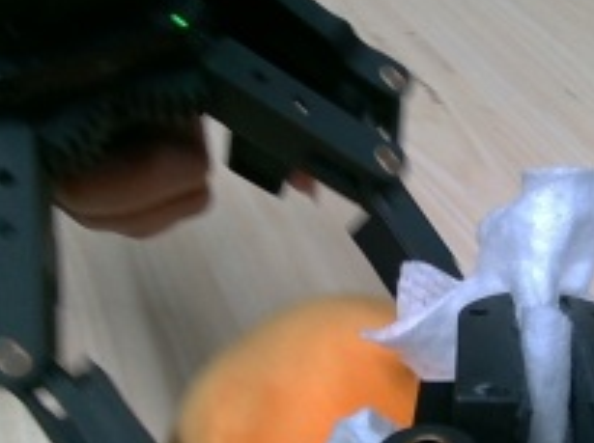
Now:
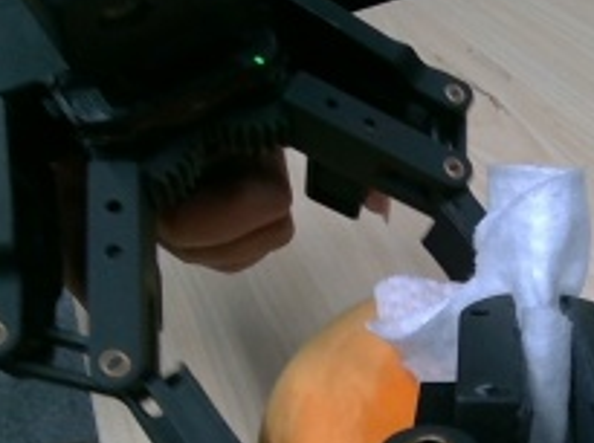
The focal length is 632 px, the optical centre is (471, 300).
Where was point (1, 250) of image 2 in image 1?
moved
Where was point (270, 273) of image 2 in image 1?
[166, 265]
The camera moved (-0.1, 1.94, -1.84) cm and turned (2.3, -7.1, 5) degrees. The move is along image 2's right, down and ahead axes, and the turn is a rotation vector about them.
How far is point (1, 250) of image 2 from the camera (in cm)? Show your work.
Match in image 1: it moved, so can't triangulate
Estimated depth ≈ 12.5 cm
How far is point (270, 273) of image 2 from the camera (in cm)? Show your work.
Match in image 1: (166, 265)
Lens distortion: small
Corrected for the turn = (166, 265) rotated by (-2.3, 7.1, -5) degrees = (257, 314)
Disparity in y = 314 − 273 = 41 px
Pixels from centre = 314 − 300 = 14 px
Depth = (focal length × move down − pixels from centre × move ahead) / disparity = (632 × 1.94 − 14 × (-1.84)) / 41 = (1226.08 − (-25.76)) / 41 = 1251.84 / 41 = 30.5 cm
